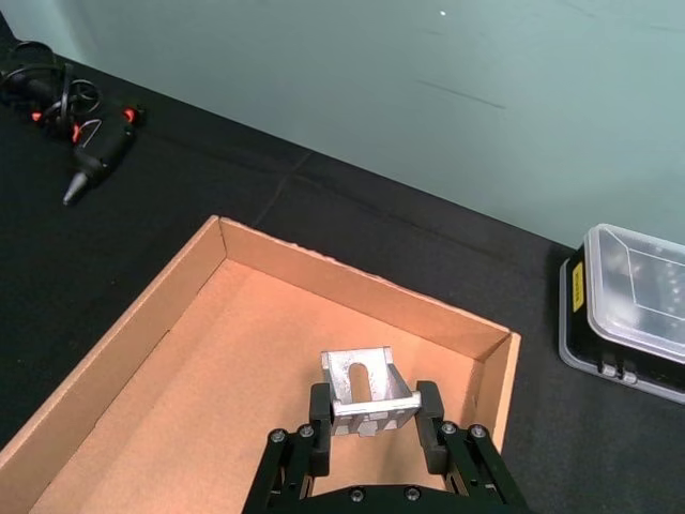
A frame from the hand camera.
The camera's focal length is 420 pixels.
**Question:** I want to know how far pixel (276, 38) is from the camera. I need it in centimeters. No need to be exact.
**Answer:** Approximately 63 centimeters.

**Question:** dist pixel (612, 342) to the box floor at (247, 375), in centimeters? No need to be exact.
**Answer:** About 21 centimeters.

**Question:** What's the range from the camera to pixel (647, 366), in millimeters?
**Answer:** About 249 millimeters.

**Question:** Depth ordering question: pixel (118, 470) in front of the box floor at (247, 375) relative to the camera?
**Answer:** yep

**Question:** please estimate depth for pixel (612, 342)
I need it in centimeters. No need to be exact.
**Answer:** Somewhere near 24 centimeters.

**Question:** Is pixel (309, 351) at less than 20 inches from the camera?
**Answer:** yep

